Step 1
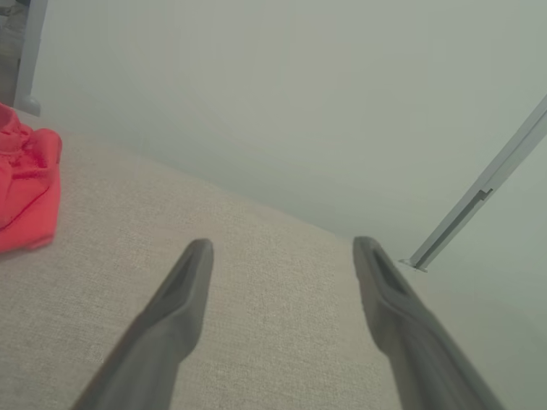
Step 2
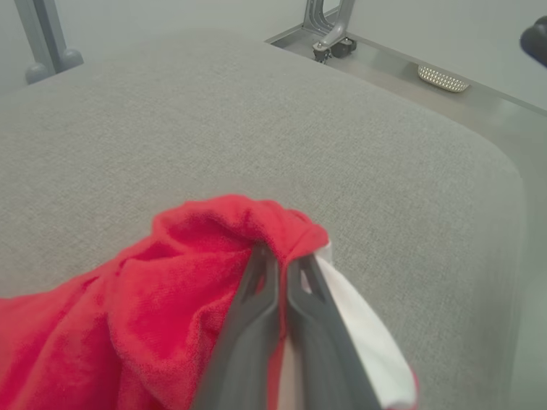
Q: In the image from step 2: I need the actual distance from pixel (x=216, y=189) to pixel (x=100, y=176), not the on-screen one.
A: 84 mm
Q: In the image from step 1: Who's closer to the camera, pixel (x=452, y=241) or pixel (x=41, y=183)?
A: Pixel (x=41, y=183)
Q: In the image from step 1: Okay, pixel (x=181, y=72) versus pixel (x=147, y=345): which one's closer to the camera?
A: Pixel (x=147, y=345)
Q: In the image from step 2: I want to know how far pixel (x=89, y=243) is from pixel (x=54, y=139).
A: 122 mm
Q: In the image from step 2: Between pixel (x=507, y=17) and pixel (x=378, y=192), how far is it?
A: 935 mm
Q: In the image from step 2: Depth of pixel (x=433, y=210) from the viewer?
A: 310 mm
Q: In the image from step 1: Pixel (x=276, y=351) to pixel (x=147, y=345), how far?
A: 237 mm
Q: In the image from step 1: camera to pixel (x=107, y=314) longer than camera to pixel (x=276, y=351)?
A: No
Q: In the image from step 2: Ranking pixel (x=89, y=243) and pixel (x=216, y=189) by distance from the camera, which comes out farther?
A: Pixel (x=216, y=189)
